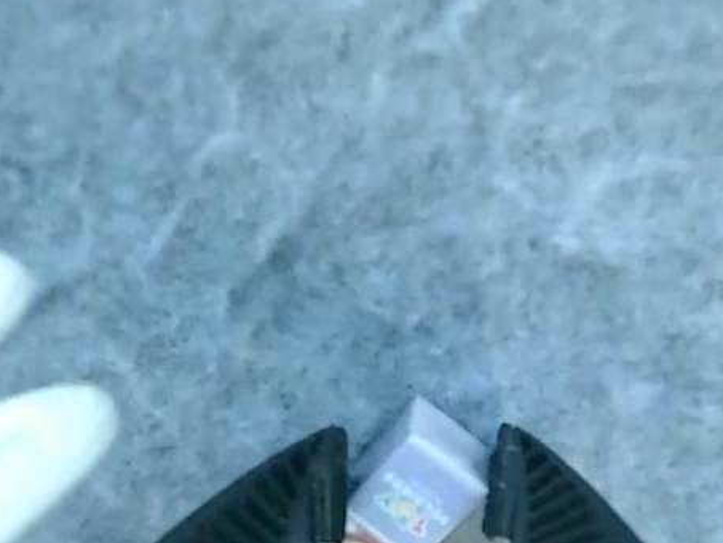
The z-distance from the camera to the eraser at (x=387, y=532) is 11.0 cm.
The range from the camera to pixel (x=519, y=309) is 11.7 cm.
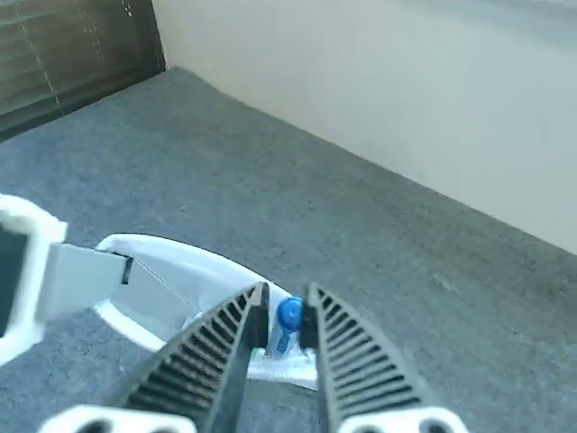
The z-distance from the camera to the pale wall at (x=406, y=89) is 46.2 cm.
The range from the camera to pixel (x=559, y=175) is 41.3 cm.
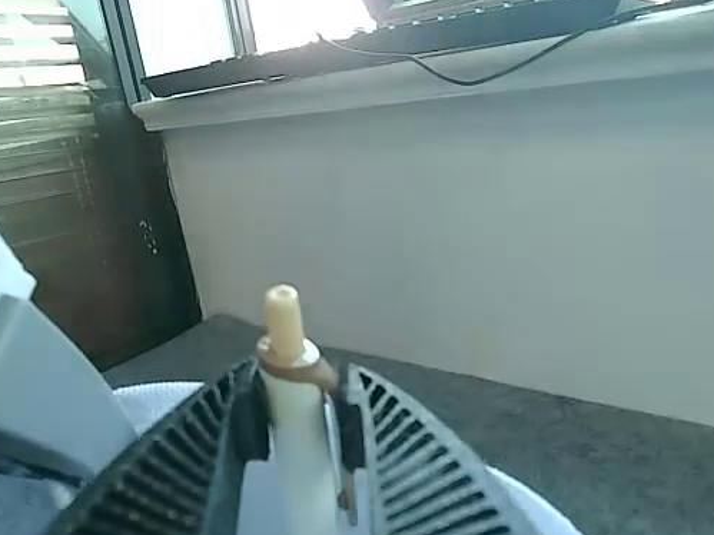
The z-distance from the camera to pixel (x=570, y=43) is 38.9 cm.
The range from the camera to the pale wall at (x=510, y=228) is 49.6 cm.
